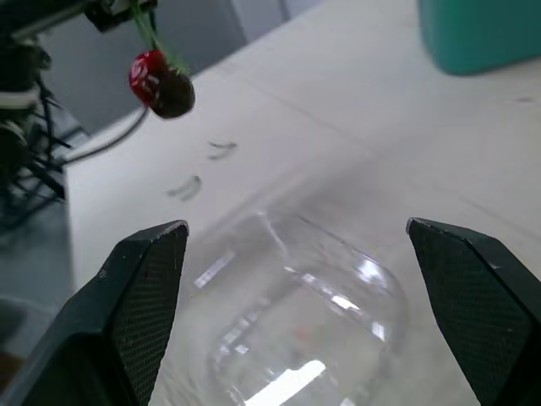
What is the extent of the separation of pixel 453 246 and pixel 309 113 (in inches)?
17.38

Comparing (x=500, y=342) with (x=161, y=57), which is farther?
(x=161, y=57)

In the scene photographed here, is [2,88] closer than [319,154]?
Yes

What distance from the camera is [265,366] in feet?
0.870

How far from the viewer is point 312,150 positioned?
1.413ft

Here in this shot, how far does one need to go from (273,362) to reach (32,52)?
1.020 feet

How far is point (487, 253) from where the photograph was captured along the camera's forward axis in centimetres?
6.9

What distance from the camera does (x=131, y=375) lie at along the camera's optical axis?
2.43 inches

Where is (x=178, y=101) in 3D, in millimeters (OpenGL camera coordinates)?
(-46, 50, -163)

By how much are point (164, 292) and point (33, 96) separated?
0.922 feet

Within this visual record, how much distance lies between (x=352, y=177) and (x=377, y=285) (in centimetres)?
13.9

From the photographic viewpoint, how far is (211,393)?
26.6 cm

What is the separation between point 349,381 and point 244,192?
25.1 centimetres

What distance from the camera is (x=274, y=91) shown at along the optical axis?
57.8cm

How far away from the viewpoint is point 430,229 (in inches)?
3.49

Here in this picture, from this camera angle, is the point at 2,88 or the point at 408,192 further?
the point at 408,192

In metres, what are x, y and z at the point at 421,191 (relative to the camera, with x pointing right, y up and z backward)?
(0.150, 0.012, -0.327)

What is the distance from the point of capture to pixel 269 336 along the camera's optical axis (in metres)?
0.282

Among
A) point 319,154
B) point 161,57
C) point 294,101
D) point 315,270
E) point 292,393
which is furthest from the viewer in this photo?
point 294,101

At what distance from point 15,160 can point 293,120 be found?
34.6 centimetres

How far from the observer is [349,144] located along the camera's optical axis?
41.4cm

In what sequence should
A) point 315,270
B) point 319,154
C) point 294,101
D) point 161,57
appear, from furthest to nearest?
point 294,101 > point 319,154 > point 315,270 > point 161,57

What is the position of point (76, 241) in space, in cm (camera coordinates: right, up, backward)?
(-28.4, -5.5, -47.6)
